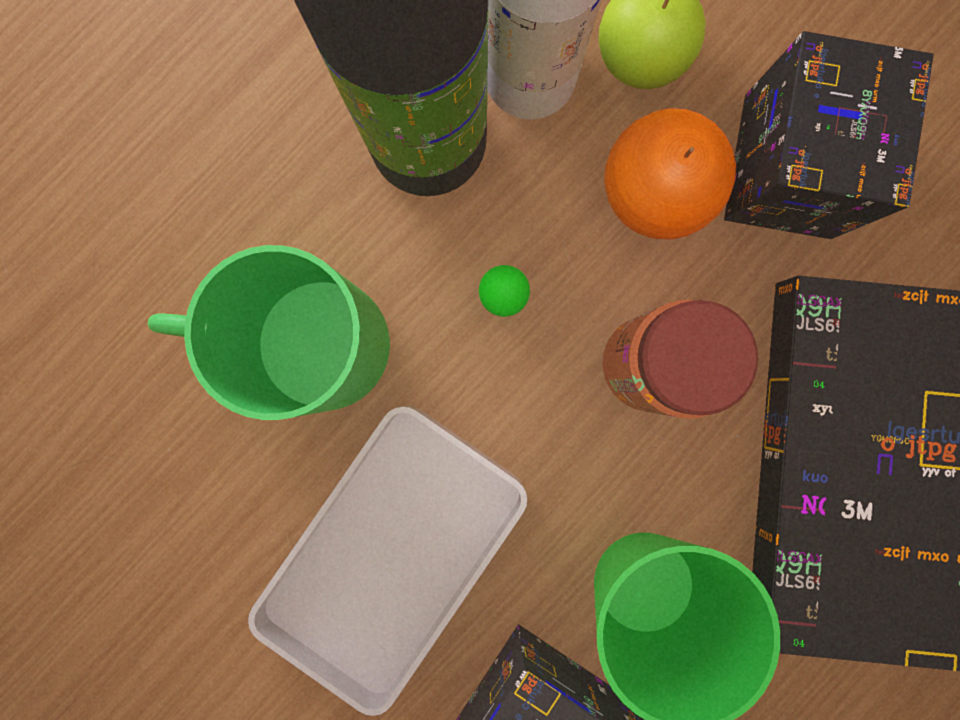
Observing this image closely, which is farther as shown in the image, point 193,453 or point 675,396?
point 193,453

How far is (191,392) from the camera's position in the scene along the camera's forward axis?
0.423m

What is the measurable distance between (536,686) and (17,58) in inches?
19.75

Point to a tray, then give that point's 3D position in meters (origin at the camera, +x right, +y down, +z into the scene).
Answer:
(388, 559), at (-0.057, 0.125, 0.416)

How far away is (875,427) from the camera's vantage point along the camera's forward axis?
389 mm

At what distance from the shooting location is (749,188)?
38.7 centimetres

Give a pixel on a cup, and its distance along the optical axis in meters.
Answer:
(683,629), 0.401 meters

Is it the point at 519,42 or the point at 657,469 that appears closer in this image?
the point at 519,42

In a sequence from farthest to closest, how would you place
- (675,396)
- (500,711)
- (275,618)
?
(275,618)
(500,711)
(675,396)

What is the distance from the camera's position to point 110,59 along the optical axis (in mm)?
431

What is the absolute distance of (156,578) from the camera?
41.9cm

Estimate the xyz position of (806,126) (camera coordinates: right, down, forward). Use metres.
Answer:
(0.171, -0.122, 0.346)

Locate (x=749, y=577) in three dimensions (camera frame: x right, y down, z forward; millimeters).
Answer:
(133, 108, 328)

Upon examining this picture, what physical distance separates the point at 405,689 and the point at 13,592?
25.5cm

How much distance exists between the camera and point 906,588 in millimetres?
386

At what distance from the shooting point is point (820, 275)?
0.423m

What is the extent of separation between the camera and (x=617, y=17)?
0.381 metres

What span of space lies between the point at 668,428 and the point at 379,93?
0.266m

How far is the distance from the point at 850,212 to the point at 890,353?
8.9cm
